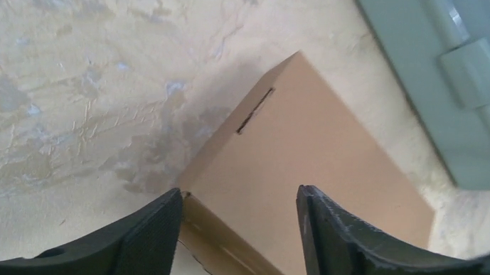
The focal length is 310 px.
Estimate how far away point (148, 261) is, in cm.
10.2
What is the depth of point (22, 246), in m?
0.199
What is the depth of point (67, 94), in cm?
23.5
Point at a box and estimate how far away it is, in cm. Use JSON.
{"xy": [292, 141], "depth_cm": 26.9}
